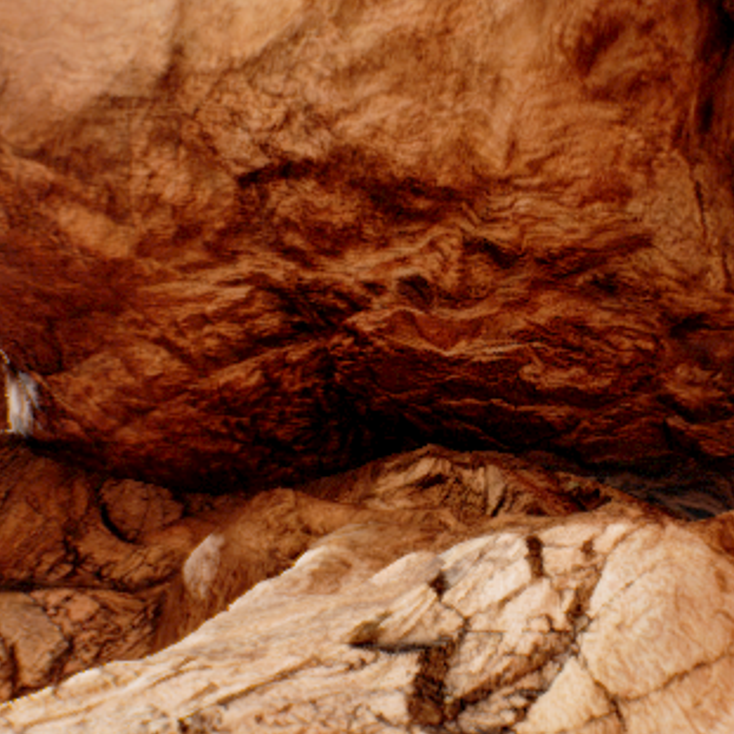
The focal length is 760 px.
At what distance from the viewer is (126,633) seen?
16947 mm

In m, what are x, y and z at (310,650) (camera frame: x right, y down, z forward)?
(-0.48, 2.70, 7.72)

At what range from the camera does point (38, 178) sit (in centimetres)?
1522

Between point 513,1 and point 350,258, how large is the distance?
230 inches

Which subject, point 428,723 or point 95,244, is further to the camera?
point 95,244

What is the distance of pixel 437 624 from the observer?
7.24m

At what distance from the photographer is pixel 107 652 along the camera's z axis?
16.5 metres

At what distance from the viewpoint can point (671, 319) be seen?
14461 millimetres

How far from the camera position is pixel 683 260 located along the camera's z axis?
13.8 metres

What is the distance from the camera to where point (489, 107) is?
1319 cm

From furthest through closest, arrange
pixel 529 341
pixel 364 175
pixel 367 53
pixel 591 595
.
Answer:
pixel 529 341
pixel 364 175
pixel 367 53
pixel 591 595

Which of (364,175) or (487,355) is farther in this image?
(487,355)

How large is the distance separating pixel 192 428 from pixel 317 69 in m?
10.2

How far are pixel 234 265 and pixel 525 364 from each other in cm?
659

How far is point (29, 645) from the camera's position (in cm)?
1606

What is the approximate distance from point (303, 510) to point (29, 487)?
9.53 metres

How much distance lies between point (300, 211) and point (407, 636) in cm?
978

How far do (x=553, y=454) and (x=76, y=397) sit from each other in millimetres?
11698

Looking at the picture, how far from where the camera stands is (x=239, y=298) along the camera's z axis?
1729 cm

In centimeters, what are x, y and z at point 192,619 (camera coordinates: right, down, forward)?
(-314, 470, 1546)

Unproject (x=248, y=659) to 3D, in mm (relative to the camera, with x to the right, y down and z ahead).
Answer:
(-1085, 2850, 7999)

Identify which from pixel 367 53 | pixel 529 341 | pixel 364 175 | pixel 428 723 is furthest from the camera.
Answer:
pixel 529 341

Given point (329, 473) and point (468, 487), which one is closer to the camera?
point (468, 487)
